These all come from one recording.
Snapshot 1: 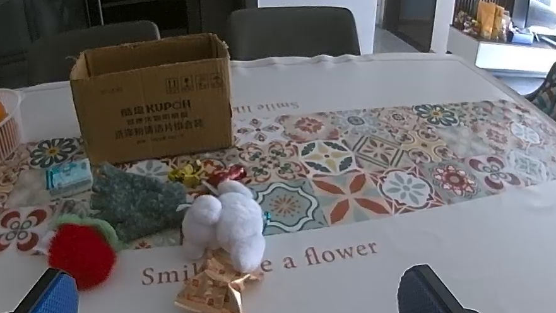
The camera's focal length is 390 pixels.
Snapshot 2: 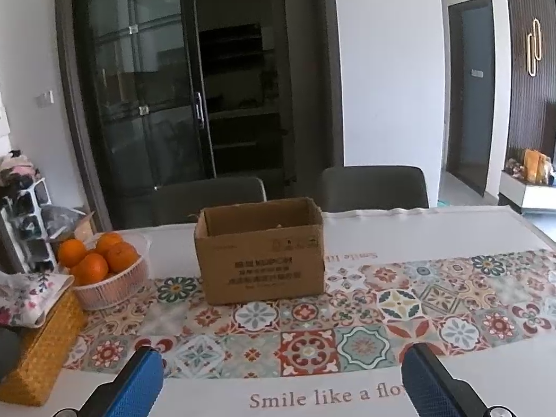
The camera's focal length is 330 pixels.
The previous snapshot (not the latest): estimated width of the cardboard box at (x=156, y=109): 0.23 m.
